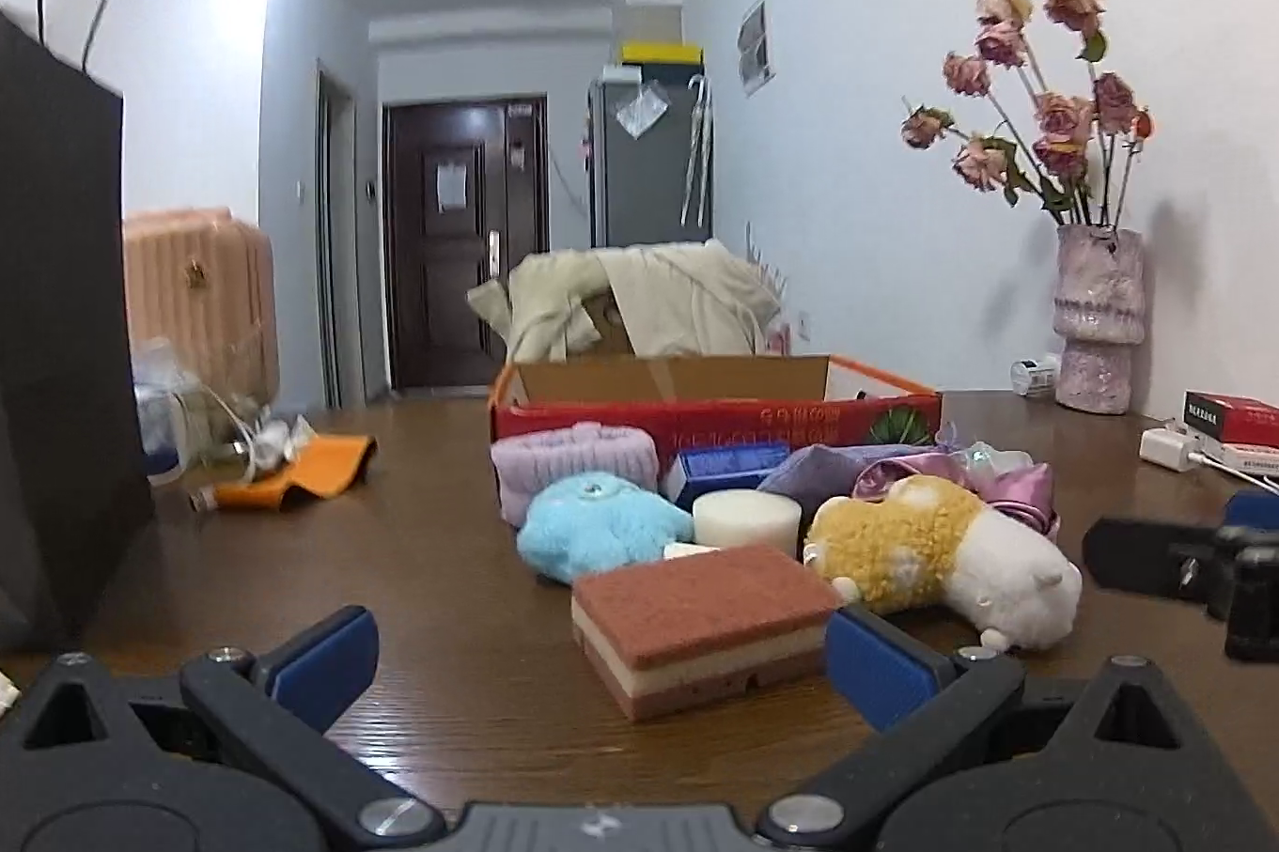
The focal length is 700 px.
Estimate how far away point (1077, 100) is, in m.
0.611
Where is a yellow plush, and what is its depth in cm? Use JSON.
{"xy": [928, 544], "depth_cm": 29.5}
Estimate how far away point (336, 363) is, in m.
3.926
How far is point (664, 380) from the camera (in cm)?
68.3
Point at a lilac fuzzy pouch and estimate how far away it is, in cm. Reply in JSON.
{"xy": [537, 459], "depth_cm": 41.8}
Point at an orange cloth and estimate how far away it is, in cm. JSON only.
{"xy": [333, 463], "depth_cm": 52.5}
